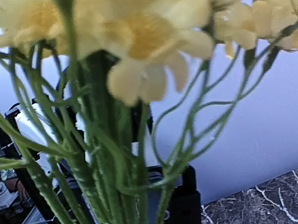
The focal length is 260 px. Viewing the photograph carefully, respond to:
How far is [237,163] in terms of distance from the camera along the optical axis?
27.13 inches

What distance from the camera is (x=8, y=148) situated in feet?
2.313

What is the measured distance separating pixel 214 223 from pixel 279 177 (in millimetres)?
232

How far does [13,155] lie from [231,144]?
2.118ft

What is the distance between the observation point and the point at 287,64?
628mm

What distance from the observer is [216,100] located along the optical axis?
2.146 feet

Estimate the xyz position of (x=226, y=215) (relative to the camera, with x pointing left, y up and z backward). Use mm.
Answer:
(-198, -258, -592)

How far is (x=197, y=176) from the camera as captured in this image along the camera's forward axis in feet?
2.308

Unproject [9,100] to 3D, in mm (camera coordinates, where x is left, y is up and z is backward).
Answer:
(432, 43, -718)

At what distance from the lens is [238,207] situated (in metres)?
0.600

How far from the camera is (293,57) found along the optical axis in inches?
24.51

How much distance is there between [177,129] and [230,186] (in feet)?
0.785

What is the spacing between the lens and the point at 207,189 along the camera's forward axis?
709 millimetres

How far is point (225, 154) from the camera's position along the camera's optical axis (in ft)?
2.250

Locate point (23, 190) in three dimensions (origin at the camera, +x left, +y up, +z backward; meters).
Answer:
(0.707, -0.428, -1.274)
